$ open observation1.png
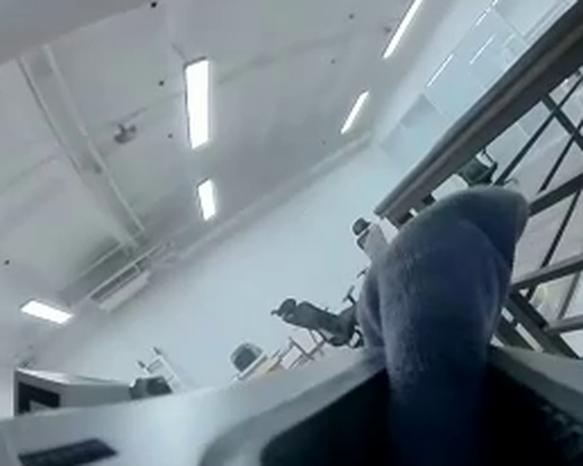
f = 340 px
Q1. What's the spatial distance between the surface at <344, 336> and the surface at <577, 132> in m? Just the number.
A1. 3.27

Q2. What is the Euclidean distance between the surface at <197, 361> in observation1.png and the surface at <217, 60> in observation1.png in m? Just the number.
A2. 4.92

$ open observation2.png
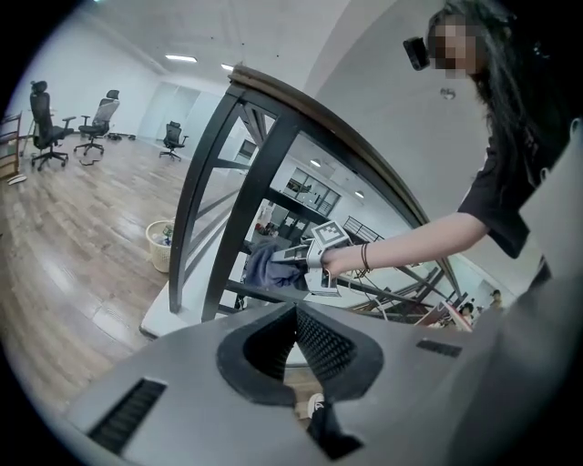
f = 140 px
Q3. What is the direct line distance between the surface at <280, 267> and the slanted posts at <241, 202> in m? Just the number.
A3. 0.20

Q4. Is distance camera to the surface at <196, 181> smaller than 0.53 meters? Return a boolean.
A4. True

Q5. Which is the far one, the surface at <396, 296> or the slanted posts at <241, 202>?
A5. surface at <396, 296>

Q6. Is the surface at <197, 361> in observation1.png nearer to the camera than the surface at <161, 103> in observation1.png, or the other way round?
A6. surface at <161, 103> in observation1.png

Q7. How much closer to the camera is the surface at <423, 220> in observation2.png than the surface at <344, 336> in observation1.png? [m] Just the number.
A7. 3.52

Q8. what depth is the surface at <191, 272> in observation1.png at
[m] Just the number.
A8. 7.00

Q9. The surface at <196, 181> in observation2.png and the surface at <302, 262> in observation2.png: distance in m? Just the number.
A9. 0.34

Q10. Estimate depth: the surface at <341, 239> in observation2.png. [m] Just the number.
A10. 0.30

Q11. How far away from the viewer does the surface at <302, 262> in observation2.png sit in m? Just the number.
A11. 0.33

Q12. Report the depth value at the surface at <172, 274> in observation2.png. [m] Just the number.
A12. 0.39

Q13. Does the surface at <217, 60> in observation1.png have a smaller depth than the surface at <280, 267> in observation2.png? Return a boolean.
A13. False

